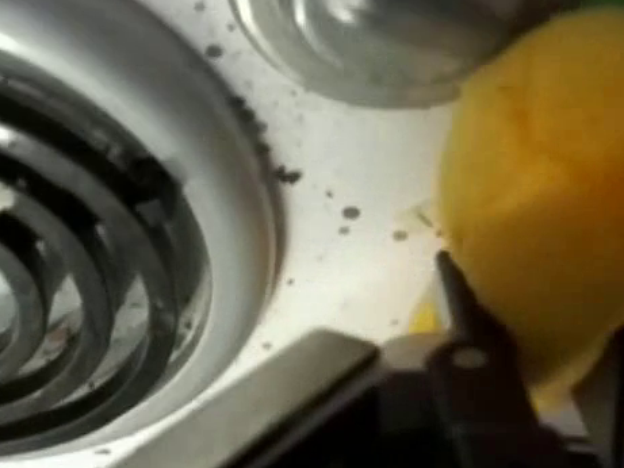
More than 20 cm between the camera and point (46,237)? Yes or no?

No.

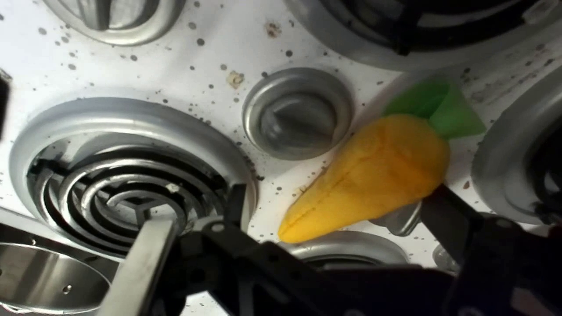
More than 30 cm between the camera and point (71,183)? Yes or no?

No.

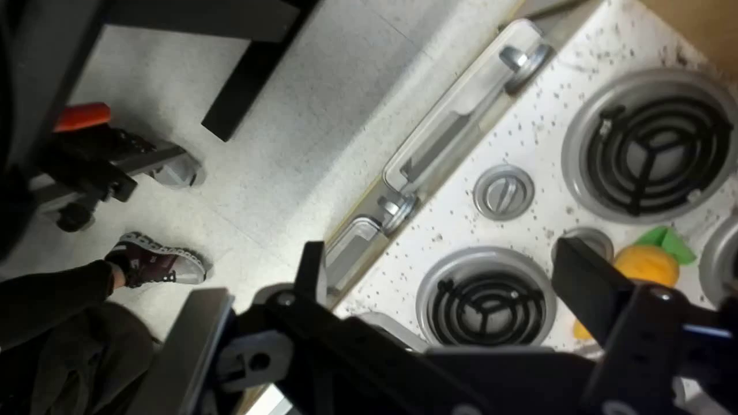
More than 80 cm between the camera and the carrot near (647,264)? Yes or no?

No.

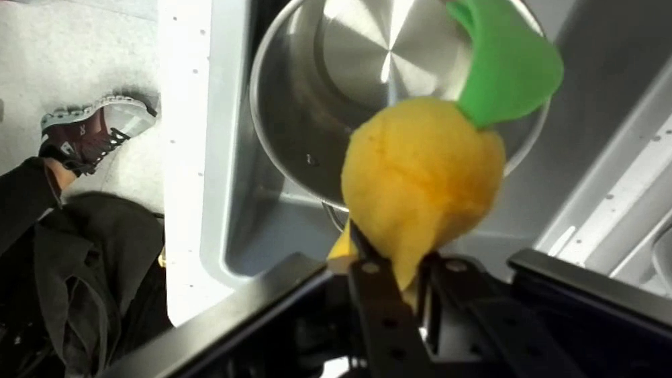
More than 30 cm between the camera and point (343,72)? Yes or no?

No.

